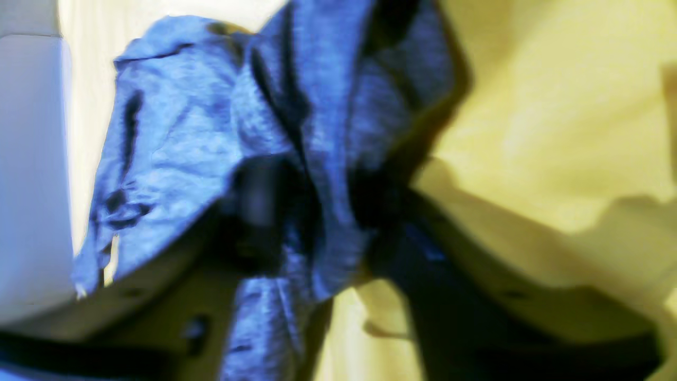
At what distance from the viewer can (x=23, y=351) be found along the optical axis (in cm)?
3.9

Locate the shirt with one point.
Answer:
(296, 158)
